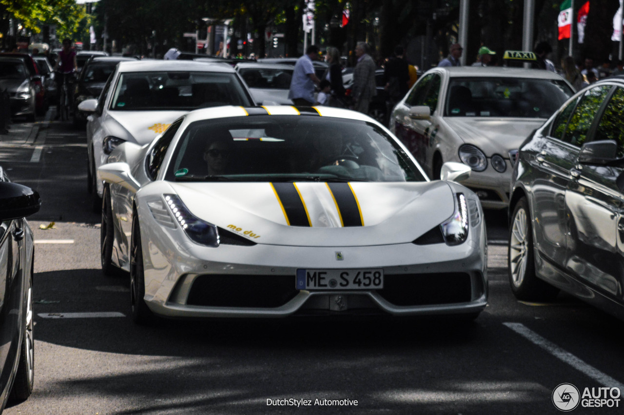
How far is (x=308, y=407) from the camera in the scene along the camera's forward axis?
4363 millimetres

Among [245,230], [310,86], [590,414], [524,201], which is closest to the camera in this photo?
[590,414]

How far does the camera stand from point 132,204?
244 inches

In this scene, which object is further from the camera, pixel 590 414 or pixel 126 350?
pixel 126 350

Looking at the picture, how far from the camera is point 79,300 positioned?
263 inches

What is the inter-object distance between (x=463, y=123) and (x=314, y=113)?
4.72 metres

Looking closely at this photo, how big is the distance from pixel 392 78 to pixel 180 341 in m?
14.7

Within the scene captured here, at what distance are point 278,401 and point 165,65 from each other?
8253 mm

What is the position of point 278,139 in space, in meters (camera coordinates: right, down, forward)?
(-0.21, -0.43, 6.35)

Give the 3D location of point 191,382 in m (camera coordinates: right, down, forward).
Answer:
(-0.56, 0.81, 4.74)

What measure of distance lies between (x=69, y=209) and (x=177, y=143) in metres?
5.29

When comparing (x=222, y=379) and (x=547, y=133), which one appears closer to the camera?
(x=222, y=379)

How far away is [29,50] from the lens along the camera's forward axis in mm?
56750

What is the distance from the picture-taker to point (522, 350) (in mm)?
5473

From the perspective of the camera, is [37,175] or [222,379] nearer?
[222,379]

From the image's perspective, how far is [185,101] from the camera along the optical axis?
11648 mm

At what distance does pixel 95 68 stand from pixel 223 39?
1500 inches

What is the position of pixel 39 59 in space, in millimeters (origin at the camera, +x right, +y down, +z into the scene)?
(-9325, -5059, 34844)

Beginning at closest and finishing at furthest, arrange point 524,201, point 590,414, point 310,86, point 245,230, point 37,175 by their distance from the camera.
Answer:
point 590,414
point 245,230
point 524,201
point 37,175
point 310,86

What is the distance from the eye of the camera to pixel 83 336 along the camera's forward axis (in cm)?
569

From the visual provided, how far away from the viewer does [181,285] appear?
5332 millimetres

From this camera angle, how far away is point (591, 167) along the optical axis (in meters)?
5.75

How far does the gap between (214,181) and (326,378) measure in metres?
1.62
